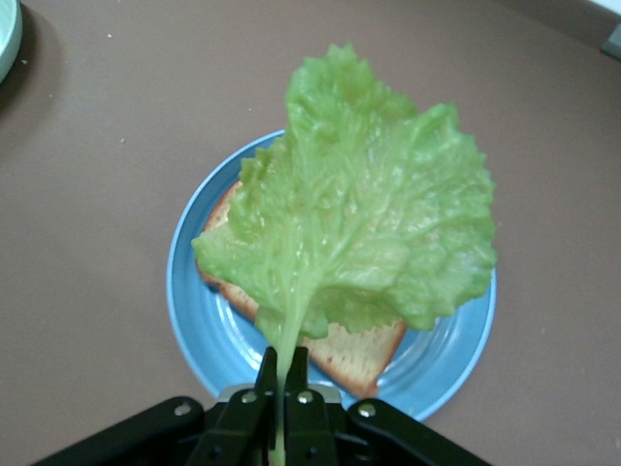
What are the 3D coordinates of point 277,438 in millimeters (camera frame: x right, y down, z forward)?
(-12, 69, 126)

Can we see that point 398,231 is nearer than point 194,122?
Yes

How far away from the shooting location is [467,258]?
0.503 feet

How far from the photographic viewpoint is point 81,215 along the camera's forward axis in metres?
0.273

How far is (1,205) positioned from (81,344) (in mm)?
128

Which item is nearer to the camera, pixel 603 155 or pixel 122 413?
pixel 122 413

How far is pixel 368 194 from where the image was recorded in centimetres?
14.4

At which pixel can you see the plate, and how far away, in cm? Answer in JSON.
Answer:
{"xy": [194, 290], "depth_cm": 23.9}

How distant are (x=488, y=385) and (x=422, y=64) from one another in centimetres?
24.9

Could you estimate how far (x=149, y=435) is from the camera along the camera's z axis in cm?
9.9

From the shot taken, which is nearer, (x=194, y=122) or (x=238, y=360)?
(x=238, y=360)

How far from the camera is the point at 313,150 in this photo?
0.140 meters

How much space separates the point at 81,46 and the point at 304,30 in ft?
0.640

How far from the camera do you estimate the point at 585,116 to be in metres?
0.291

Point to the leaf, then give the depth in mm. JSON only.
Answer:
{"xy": [359, 233], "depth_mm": 145}

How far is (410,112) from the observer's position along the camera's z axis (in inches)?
5.76

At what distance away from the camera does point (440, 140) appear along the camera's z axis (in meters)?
0.146

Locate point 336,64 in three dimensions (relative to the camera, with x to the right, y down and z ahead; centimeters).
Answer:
(0.9, -6.5, 14.3)

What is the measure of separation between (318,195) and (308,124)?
0.027m
